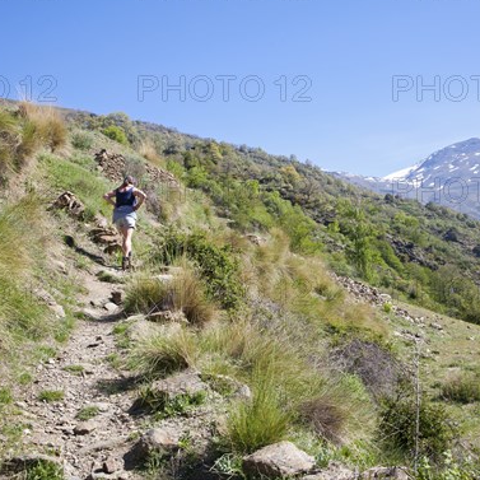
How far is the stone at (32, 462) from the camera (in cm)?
299.2
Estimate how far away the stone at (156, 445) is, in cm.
332.4
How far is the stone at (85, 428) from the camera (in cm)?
370.7
